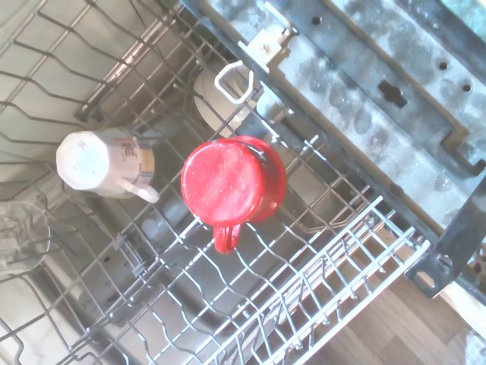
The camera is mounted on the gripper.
Which side of the pale mug near (96,163), left or right in the camera view, faces away from the red mug near (231,188)?
Left.
For someone standing across from the camera and looking straight back at it, is the red mug near (231,188) to the right or left of the pale mug near (96,163)?
Left.
